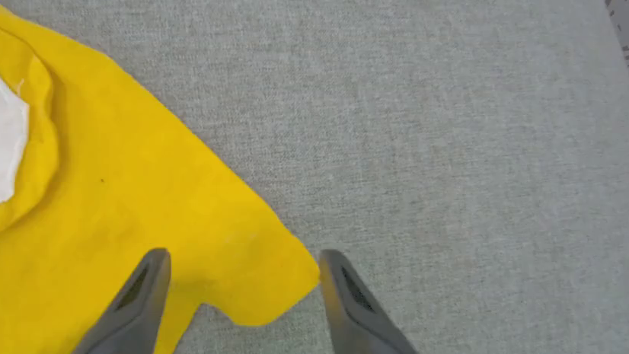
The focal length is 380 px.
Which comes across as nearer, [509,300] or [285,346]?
[285,346]

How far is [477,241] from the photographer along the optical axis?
0.170 meters

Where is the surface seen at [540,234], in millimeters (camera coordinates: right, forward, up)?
(98, 181, -26)

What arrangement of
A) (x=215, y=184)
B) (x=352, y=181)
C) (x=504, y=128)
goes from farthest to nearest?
(x=504, y=128)
(x=352, y=181)
(x=215, y=184)

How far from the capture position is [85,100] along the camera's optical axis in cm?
12.7

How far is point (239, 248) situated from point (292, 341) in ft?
0.139

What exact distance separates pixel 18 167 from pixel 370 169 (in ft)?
0.435

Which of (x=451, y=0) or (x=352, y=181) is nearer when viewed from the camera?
(x=352, y=181)

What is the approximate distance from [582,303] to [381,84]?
0.428 ft

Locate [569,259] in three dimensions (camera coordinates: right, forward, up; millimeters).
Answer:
(111, 183, -37)

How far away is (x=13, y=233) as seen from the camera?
110 millimetres

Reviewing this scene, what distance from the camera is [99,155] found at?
0.127 meters

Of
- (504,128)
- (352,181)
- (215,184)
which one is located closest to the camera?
(215,184)

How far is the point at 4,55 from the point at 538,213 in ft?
0.731

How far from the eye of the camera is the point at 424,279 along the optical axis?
159 millimetres

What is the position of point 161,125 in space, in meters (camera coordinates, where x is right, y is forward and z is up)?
(-0.057, 0.135, 0.020)

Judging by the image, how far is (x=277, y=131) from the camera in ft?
0.508

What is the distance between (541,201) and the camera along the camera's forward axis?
0.609 ft

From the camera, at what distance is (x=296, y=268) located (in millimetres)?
138

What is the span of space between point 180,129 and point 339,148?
65 mm

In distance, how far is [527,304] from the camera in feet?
0.559

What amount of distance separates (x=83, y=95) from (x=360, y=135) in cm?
11.0

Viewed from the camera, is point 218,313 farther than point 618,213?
No
